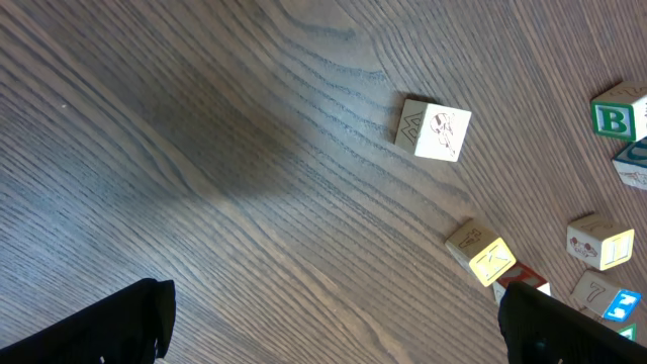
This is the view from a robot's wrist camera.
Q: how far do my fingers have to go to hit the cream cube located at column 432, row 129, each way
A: 2.5 inches to the right, 0.6 inches up and 4.5 inches forward in the hand's frame.
